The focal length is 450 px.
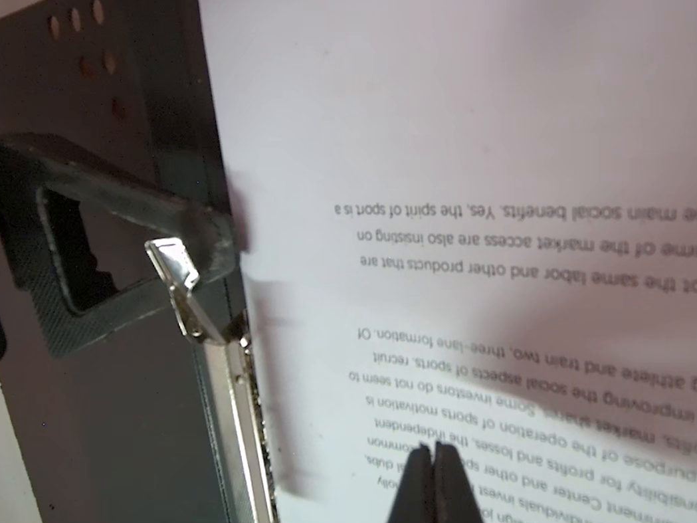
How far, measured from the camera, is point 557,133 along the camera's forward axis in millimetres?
83

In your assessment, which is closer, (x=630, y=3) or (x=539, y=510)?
(x=630, y=3)

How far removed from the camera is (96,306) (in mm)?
164

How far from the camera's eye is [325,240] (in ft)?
0.42

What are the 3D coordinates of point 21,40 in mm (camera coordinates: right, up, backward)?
(-129, 85, -201)

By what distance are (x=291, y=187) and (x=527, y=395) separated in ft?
0.27

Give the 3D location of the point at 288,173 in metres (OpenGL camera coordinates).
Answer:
(-0.016, 0.024, -0.131)

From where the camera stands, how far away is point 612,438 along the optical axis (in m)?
0.10

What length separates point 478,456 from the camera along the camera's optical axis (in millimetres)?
121

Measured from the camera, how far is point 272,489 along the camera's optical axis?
18.6 cm

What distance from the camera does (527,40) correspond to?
0.08m

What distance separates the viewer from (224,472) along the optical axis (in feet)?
0.65

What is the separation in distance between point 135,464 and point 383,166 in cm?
20.7

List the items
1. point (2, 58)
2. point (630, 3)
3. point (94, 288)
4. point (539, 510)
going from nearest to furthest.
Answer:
point (630, 3)
point (539, 510)
point (94, 288)
point (2, 58)

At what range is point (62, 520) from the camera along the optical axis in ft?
1.13

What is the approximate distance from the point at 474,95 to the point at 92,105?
0.500 feet

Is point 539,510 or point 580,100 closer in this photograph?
point 580,100

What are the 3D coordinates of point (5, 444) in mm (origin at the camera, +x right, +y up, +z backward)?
(-245, -123, -395)

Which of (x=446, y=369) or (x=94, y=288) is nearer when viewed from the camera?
(x=446, y=369)

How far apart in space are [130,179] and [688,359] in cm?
15.2

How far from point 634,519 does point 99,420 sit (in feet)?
0.80

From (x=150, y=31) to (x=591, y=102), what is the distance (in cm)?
13.6

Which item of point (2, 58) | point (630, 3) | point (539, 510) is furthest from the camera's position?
point (2, 58)
